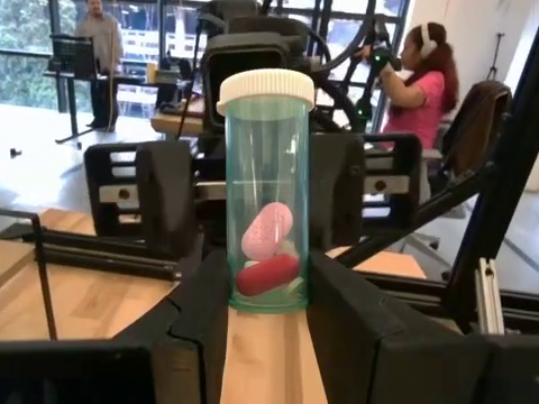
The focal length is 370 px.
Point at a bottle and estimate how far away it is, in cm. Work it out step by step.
Location: (264, 106)
Endpoints: (265, 70), (265, 312)
Size in the image = 312 - 70 = 242 px
Physical size ~ 6.4 cm
Depth = focal length * physical size / size in the image = 370 * 6.4 / 242 = 9.8 cm
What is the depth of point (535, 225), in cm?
303.7
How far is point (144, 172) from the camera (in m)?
0.18
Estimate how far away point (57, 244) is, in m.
0.62
